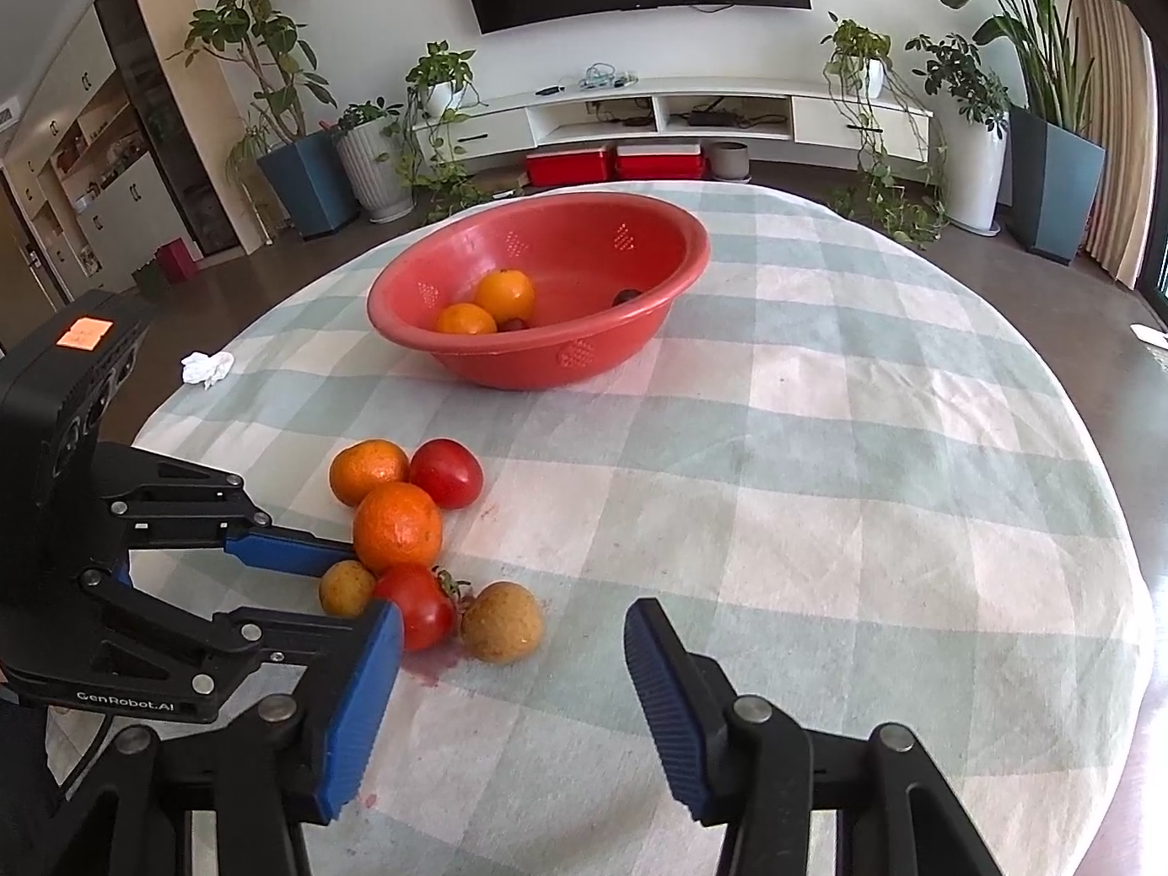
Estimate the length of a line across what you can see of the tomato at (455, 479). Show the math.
True size: about 3.3 cm
Edges: (418, 448), (477, 498)
Size in the image = sqrt((477 - 418)^2 + (498 - 448)^2) = 77 px
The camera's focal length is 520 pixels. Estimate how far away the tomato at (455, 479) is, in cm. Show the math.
Distance = focal length * true size / size in the image = 520 * 3.3 / 77 = 22.3 cm
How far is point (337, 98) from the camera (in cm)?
196.4
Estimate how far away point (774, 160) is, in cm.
165.3
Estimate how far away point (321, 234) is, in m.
2.377
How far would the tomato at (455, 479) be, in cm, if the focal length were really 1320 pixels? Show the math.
Distance = focal length * true size / size in the image = 1320 * 3.3 / 77 = 56.6 cm
